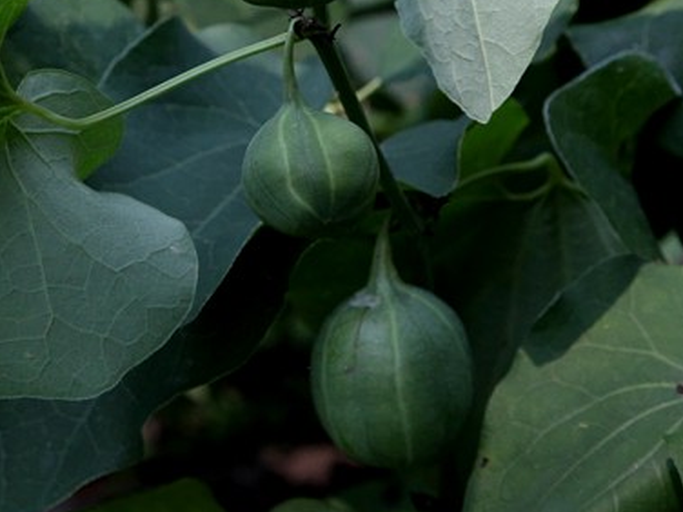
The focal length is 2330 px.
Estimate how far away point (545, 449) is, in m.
0.348
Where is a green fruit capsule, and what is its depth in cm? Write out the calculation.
Position in the image: (393, 373)
Endpoints: (384, 231), (398, 469)
Apparent span = sqrt((398 - 384)^2 + (469 - 231)^2) = 238 px
Real span: about 3.5 cm
Distance = focal length * real span / apparent span = 2330 * 3.5 / 238 = 34.3 cm
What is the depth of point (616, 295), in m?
0.359
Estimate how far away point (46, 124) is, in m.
0.337
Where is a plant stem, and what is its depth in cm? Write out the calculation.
Position in the image: (155, 89)
Endpoints: (29, 113), (284, 42)
Apparent span = sqrt((284 - 29)^2 + (113 - 42)^2) = 265 px
Real span: about 3.8 cm
Distance = focal length * real span / apparent span = 2330 * 3.8 / 265 = 33.4 cm
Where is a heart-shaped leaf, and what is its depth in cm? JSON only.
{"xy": [596, 416], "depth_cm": 34.9}
